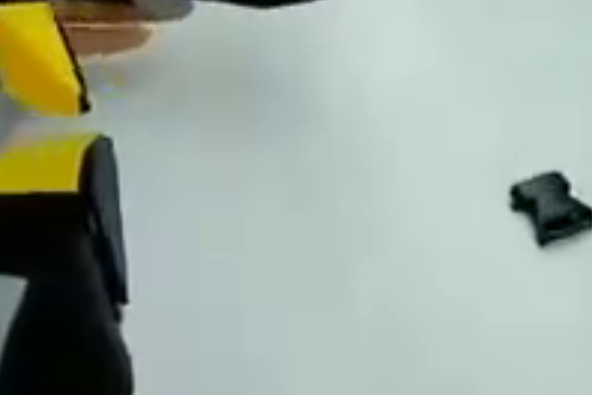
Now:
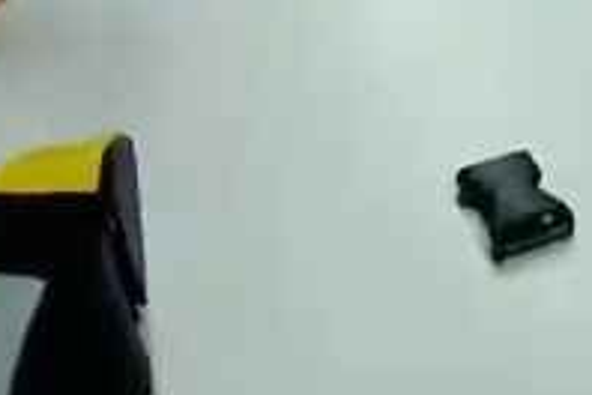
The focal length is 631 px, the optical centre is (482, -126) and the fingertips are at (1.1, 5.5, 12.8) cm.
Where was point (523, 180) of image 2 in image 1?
[556, 190]
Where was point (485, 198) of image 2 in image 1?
[531, 204]
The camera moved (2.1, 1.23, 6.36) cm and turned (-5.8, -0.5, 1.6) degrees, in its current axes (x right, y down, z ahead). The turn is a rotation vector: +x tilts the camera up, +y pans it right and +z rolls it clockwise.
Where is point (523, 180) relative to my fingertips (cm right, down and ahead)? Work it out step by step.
Same point in image 1: (556, 190)
Lens distortion: too large to triangulate
Estimated depth ≈ 14.0 cm
Right of the camera ≈ 1.0 cm
Down from the camera ≈ 7.4 cm
Offset = (right, down, depth) - fingertips = (1.0, 7.4, 14.0) - (1.1, 5.5, 12.8) = (-0.1, 1.9, 1.2) cm
If I closed now, would that point be between the fingertips? no
